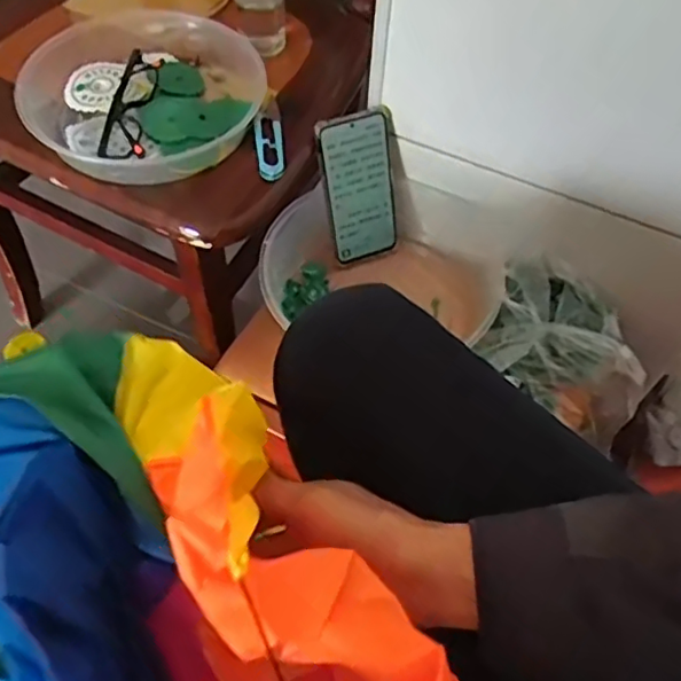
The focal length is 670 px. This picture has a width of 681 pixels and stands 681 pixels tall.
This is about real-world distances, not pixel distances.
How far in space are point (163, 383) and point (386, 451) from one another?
0.17 meters

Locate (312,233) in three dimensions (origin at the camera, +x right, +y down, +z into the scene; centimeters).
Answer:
(-3.0, -11.5, 72.3)

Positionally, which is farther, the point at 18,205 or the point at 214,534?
the point at 18,205

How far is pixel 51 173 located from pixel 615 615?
58.4 cm

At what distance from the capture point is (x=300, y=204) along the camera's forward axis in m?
0.70

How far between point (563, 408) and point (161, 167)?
44.9 cm

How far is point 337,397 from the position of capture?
0.50 metres

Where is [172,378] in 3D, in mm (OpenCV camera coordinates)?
(-113, 26, 454)

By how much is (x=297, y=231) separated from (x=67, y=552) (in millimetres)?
432

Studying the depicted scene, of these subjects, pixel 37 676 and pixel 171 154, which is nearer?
pixel 37 676

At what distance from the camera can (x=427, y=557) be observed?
14.89 inches

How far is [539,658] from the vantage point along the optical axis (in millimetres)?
374

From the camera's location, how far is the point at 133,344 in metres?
0.47

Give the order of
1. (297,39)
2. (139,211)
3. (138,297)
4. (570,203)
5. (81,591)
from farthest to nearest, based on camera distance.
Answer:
(138,297)
(297,39)
(570,203)
(139,211)
(81,591)

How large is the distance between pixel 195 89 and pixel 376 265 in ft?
0.86

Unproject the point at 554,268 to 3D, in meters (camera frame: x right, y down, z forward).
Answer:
(0.225, -0.075, 0.708)

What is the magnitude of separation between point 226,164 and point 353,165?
0.430 feet

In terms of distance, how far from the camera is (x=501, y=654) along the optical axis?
381mm

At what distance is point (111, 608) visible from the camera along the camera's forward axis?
1.226 ft

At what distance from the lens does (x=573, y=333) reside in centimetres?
61.2

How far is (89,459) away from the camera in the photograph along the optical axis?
0.42 metres

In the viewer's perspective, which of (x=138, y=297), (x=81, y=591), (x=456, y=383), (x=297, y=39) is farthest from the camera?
(x=138, y=297)

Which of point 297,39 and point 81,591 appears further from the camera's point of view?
point 297,39
